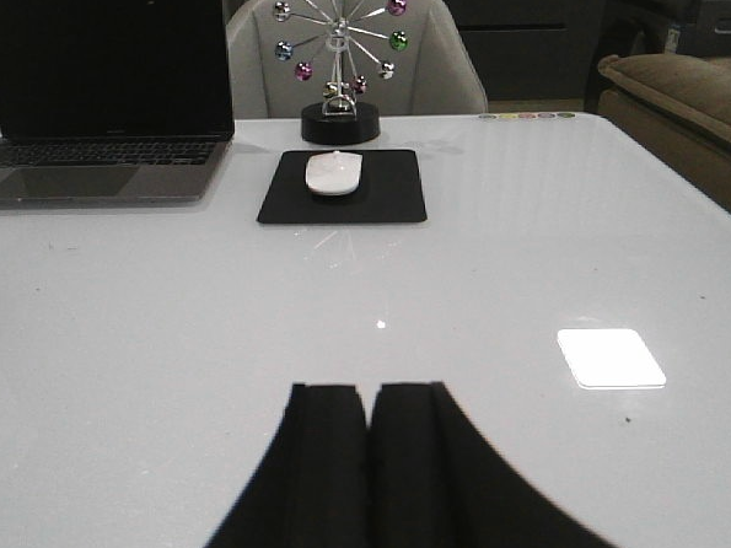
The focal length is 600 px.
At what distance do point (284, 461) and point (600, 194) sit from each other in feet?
1.96

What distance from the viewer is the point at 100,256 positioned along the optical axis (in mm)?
522

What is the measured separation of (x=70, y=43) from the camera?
2.440 feet

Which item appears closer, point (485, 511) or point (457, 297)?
point (485, 511)

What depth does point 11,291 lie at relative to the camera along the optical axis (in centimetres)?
47.2

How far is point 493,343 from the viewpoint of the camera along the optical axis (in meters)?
0.41

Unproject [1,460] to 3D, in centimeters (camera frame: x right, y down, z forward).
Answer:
(-19.6, 10.0, 32.7)

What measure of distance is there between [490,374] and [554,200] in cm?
28.8

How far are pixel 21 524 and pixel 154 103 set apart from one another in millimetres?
594

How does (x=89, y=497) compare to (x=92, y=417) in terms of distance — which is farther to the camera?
(x=92, y=417)

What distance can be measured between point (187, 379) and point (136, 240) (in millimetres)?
213

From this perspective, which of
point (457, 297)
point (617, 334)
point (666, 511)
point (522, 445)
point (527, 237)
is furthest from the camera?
point (527, 237)

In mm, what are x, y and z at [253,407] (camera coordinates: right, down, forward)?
(-66, 79, 359)

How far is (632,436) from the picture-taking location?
337 mm

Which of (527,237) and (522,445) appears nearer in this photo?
(522,445)

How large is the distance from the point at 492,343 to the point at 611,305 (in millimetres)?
105

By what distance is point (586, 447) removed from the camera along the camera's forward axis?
0.33 metres

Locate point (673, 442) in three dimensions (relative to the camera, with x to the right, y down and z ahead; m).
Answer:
(0.167, 0.091, 0.333)

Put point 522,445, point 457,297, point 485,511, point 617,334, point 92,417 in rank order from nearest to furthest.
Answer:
point 485,511, point 522,445, point 92,417, point 617,334, point 457,297

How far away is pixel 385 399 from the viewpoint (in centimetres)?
11.0

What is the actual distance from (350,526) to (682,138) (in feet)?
4.61

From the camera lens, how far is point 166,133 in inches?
30.85

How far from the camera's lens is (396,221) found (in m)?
0.57
